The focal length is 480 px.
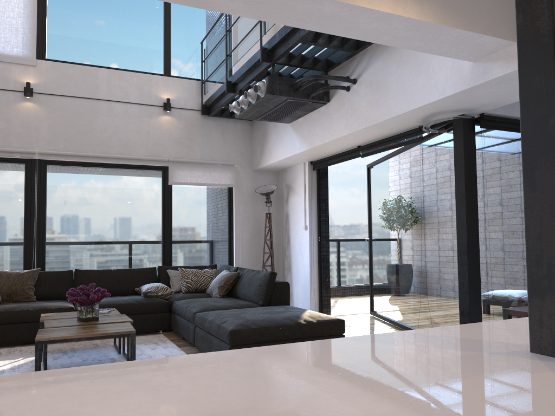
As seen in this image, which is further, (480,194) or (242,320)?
(480,194)

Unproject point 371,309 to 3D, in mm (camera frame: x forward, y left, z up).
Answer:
(6501, -1272, -1275)

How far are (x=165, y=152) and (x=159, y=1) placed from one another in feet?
7.05

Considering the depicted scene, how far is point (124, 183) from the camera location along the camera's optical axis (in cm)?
644

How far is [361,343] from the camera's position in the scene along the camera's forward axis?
1.26 m

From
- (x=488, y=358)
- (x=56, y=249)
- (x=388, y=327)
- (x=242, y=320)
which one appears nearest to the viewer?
(x=488, y=358)

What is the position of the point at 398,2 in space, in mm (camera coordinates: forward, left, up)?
(2654, -666, 1177)

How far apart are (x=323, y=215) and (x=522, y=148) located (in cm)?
530

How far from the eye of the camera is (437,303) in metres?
4.64

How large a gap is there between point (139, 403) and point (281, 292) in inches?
159

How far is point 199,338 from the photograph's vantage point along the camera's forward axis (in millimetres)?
4256

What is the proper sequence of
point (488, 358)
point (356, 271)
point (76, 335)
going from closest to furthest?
point (488, 358)
point (76, 335)
point (356, 271)

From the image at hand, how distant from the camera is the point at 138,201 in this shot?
6.50 metres

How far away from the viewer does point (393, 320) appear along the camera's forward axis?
573cm

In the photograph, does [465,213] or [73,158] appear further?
[73,158]

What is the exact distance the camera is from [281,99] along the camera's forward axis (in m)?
5.03

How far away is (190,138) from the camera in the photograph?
6.77 meters

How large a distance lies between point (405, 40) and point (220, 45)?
370cm

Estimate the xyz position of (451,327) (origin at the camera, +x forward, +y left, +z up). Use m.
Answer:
(1.47, -0.53, -0.35)

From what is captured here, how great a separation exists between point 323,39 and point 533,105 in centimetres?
359

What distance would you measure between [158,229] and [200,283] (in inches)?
48.6

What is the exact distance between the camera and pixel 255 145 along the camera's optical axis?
7.06 meters

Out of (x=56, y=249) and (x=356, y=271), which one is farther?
(x=356, y=271)
